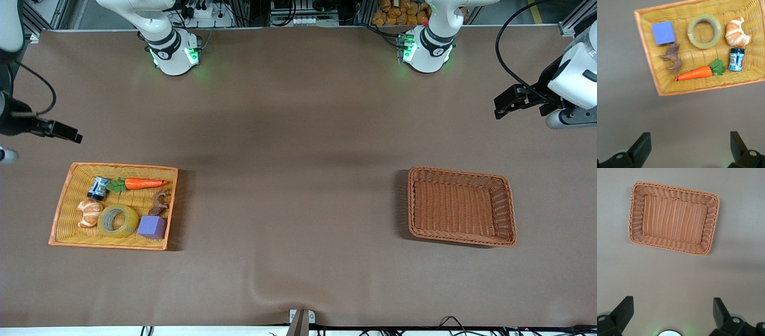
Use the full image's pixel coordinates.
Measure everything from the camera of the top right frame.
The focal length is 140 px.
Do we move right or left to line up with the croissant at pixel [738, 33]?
Right.
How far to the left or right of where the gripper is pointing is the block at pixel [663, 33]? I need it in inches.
Left: 3.9 inches.
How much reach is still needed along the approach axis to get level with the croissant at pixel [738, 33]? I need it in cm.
Around 29.8 centimetres.
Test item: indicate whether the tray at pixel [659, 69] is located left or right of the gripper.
Left.
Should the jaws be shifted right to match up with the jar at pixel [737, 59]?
Yes.
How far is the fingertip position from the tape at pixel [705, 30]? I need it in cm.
Around 40.4 centimetres.
